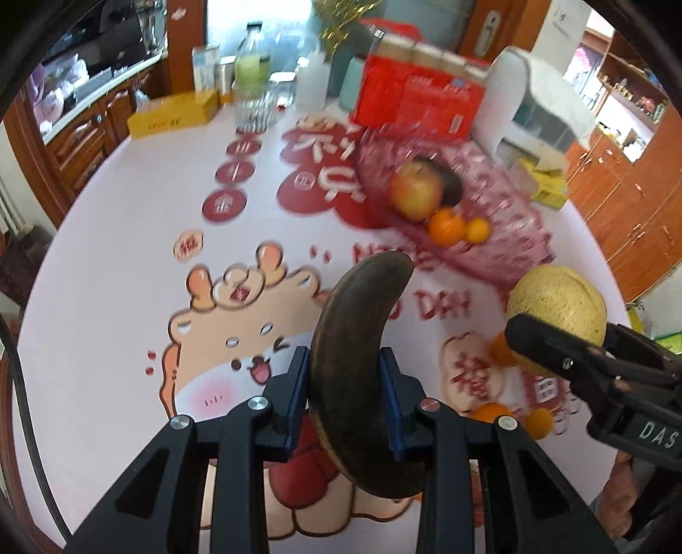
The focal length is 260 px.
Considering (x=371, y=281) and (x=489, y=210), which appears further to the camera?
(x=489, y=210)

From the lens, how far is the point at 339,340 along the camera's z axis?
10.8cm

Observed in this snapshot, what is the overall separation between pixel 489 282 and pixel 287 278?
0.599 ft

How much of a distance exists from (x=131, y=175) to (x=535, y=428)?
62.6 cm

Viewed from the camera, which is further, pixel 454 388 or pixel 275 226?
pixel 275 226

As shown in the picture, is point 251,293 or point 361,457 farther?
point 251,293

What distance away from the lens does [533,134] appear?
387mm

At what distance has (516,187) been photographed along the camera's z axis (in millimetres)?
306

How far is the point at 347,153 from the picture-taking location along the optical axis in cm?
37.1

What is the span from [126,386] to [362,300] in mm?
220

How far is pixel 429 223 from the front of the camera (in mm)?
284

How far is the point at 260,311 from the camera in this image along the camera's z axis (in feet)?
0.731

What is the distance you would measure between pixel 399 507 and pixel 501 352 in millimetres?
174

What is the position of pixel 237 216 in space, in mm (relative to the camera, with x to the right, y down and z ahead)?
(-115, -82, 272)

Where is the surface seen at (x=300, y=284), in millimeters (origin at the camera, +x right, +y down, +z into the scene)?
(-36, -4, 242)

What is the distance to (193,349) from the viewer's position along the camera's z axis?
0.194m

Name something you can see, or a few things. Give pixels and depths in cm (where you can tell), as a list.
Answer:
- tabletop (106, 264)
- blackened banana (354, 341): 10.9 cm

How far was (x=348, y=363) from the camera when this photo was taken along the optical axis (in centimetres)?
10.5
